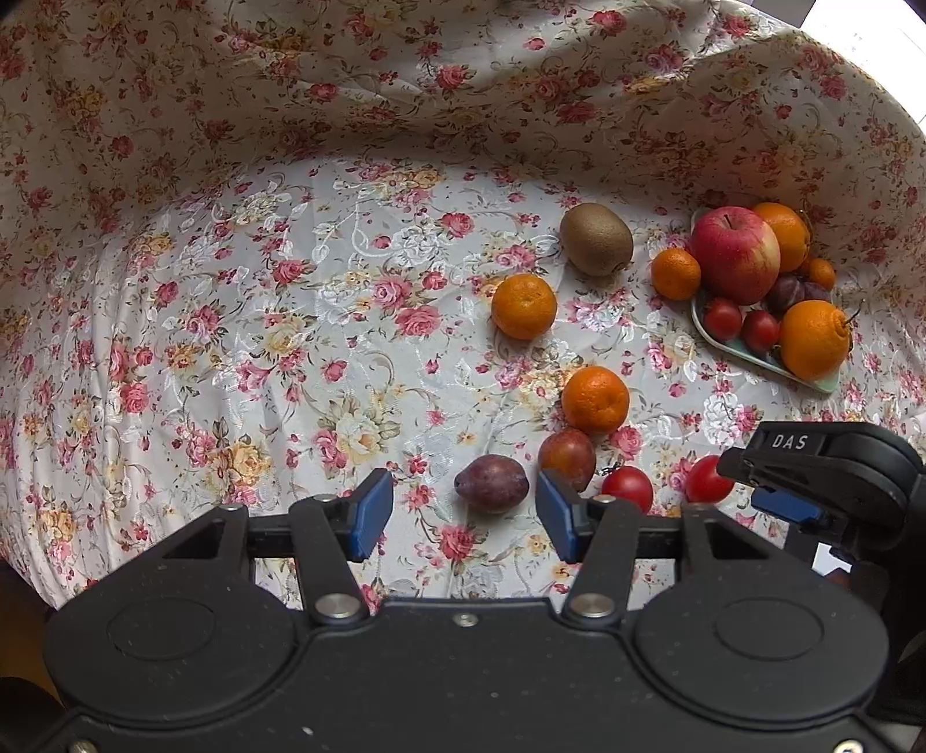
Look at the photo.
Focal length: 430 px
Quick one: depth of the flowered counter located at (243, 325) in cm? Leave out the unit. 28.5
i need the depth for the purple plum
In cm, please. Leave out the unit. 23.6
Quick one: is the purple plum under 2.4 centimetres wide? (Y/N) N
